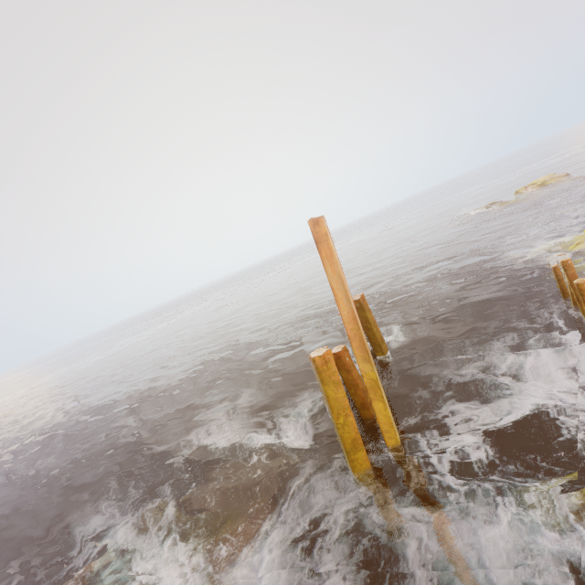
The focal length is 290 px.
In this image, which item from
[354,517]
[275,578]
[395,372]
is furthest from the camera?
[395,372]

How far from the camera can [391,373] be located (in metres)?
10.6

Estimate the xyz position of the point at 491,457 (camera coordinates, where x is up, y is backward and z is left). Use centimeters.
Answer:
(-349, -618, -420)

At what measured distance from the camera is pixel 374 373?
20.0 ft

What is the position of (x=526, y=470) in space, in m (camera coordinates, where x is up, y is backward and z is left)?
(-3.43, -5.65, -4.53)

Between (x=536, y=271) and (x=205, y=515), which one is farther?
(x=536, y=271)

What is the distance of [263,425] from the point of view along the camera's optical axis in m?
11.0

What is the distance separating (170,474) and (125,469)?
10.5 feet

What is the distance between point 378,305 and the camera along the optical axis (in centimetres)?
1889

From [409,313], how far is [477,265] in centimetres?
673

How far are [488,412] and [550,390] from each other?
1558 millimetres

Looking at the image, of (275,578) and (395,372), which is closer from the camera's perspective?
(275,578)

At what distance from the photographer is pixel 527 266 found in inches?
544

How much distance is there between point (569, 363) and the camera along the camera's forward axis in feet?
25.4

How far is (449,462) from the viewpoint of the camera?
6457 millimetres

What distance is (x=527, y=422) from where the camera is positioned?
6.61 meters

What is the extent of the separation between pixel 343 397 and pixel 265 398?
8.08m

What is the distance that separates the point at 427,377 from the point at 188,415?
37.5 feet

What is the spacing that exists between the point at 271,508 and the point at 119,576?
3.75 meters

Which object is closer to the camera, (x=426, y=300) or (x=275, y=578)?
(x=275, y=578)

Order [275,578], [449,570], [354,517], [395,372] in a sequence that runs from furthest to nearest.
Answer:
[395,372]
[354,517]
[275,578]
[449,570]

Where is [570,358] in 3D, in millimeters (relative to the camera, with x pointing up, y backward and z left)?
(-1788, -7891, -7508)

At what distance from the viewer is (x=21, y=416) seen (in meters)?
34.2
